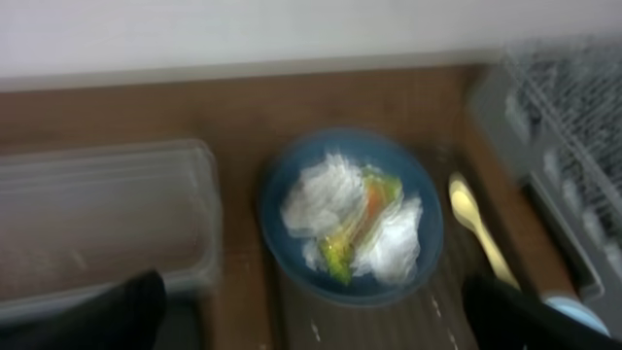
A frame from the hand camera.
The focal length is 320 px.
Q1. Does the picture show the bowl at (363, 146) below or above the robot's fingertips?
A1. above

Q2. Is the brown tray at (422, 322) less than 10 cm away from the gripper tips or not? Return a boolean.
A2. false

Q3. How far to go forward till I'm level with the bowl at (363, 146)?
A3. 30.4 cm

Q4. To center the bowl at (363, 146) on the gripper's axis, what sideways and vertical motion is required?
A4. right 6.4 cm and down 7.0 cm

